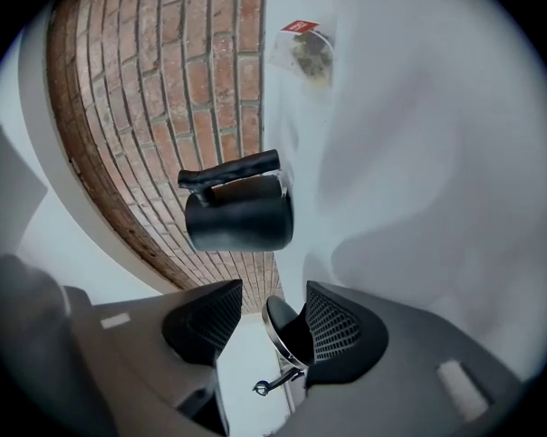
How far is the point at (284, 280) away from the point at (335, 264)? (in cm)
~21.3 cm
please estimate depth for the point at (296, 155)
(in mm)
That's 138 mm.
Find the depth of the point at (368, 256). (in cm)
That's 6.4 cm.
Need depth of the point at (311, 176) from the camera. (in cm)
11.5 cm, roughly.
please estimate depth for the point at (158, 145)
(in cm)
Depth: 25.7 cm.
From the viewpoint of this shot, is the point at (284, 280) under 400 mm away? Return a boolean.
true
